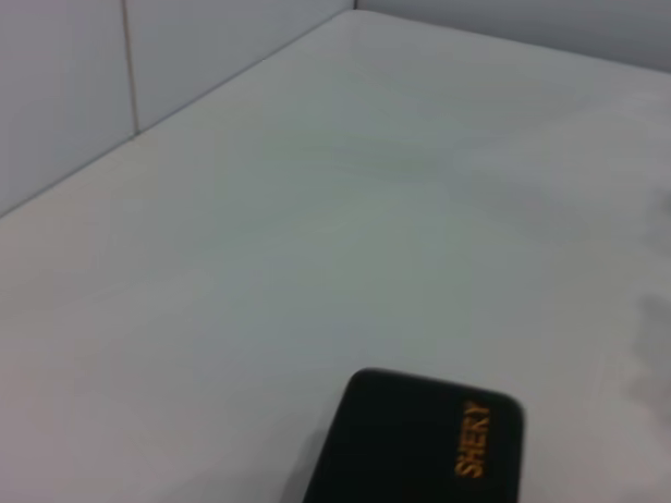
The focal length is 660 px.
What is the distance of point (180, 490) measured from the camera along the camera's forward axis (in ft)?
0.81

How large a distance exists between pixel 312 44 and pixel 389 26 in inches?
4.28

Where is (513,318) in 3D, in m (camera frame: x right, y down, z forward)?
(0.092, 0.035, 0.346)

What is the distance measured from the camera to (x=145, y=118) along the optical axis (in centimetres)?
46.6

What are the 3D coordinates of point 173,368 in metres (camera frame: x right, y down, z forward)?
(-0.072, 0.052, 0.296)

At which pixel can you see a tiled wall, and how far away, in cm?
(49, 99), 37.9 cm

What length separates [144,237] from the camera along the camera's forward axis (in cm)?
37.0

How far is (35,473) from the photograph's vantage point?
0.815 feet

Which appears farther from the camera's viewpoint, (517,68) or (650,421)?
(517,68)

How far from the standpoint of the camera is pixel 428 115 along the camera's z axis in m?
0.53

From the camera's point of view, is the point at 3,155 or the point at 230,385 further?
the point at 3,155

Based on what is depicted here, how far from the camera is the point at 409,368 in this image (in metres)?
0.31

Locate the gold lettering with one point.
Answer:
[473, 440]

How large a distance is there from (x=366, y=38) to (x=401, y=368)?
44.5 centimetres

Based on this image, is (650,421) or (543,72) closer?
(650,421)

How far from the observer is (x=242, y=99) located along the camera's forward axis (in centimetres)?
52.5

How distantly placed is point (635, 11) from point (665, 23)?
3.1 centimetres

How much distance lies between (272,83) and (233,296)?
272mm

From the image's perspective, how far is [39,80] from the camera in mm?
368
